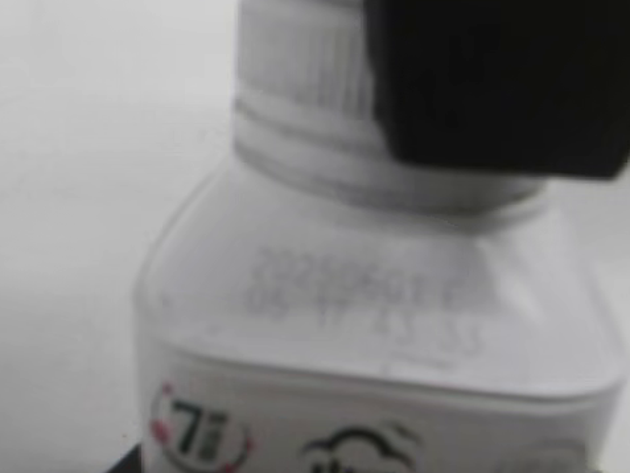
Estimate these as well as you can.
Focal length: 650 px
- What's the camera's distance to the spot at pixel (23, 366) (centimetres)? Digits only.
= 19.7
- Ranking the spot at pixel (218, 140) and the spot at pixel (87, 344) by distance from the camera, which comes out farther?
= spot at pixel (218, 140)
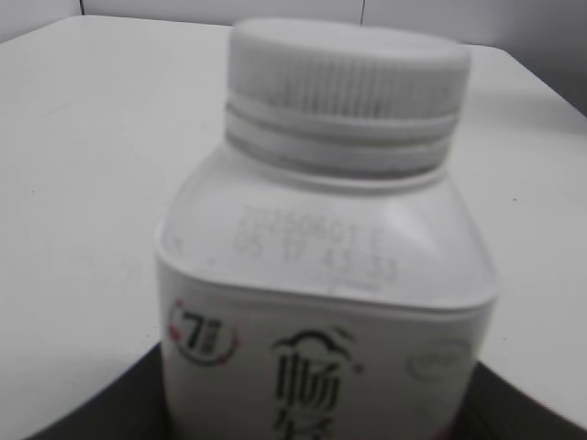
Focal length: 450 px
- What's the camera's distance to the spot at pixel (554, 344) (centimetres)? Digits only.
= 18.4
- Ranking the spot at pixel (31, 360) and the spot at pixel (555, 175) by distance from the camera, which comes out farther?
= spot at pixel (555, 175)
